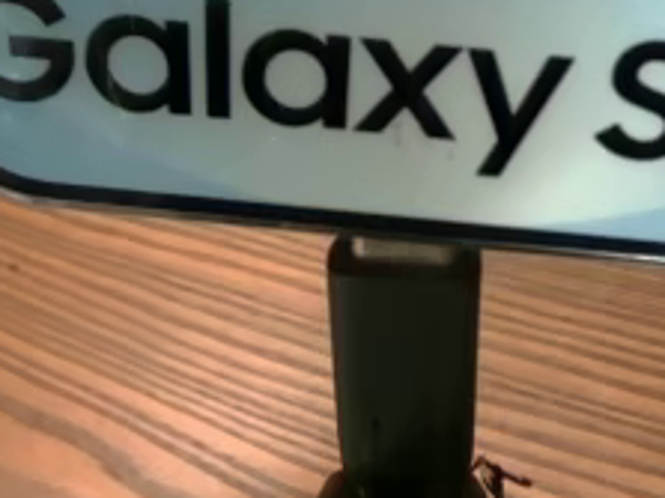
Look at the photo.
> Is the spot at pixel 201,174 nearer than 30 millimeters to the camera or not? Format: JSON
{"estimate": false}
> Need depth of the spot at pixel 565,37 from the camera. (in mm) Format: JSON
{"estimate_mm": 59}
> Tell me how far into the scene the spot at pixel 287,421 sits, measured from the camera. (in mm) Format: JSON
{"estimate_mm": 392}
